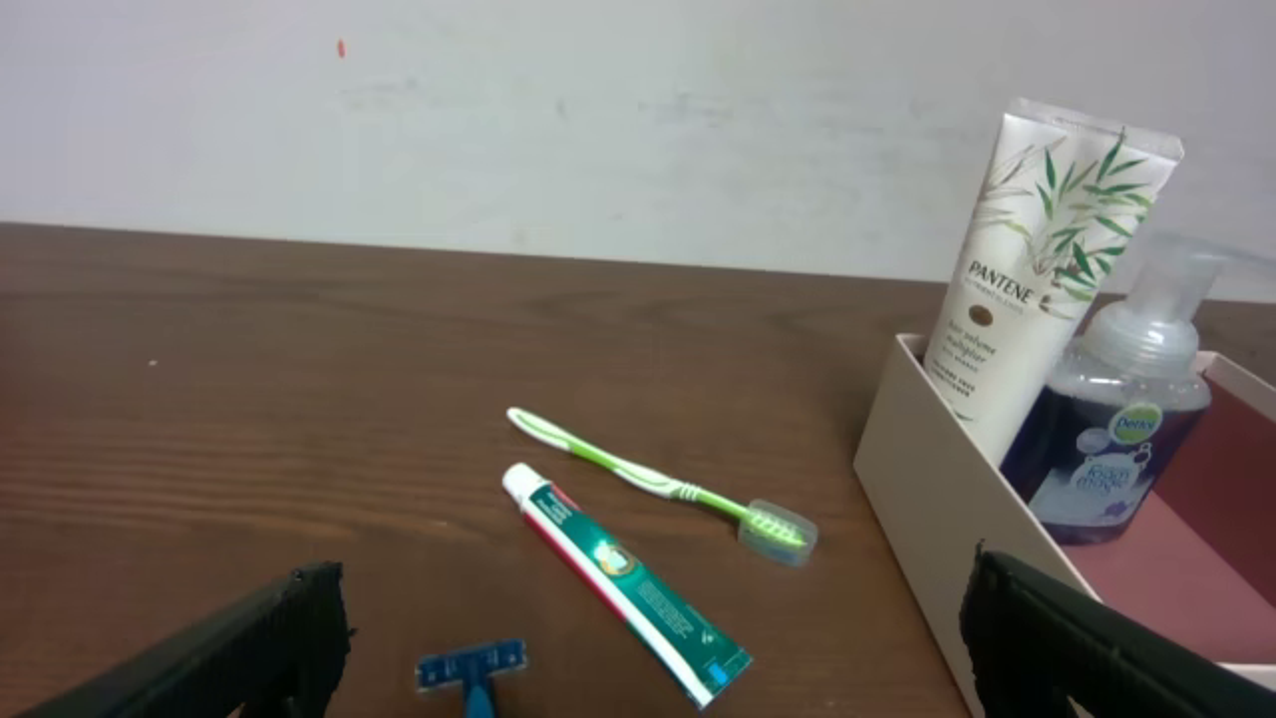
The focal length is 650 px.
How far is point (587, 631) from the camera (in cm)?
28.0
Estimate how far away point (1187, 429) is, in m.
0.31
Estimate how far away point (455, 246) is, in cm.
60.2
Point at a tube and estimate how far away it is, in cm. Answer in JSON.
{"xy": [1079, 168], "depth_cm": 24.7}
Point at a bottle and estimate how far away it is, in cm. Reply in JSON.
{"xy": [1123, 401], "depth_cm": 29.6}
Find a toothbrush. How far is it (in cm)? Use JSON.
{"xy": [778, 531], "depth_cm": 31.7}
